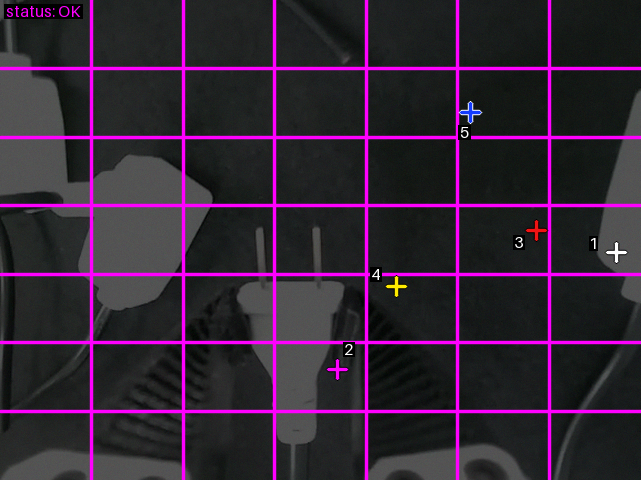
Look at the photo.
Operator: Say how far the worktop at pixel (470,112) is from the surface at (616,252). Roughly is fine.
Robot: 55 mm
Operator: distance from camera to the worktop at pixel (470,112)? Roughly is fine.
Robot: 147 mm
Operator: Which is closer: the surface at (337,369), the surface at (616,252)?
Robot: the surface at (616,252)
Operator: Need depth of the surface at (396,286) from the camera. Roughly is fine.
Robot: 164 mm
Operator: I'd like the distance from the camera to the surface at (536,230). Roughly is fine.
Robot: 147 mm
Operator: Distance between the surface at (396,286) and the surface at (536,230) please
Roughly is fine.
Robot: 45 mm
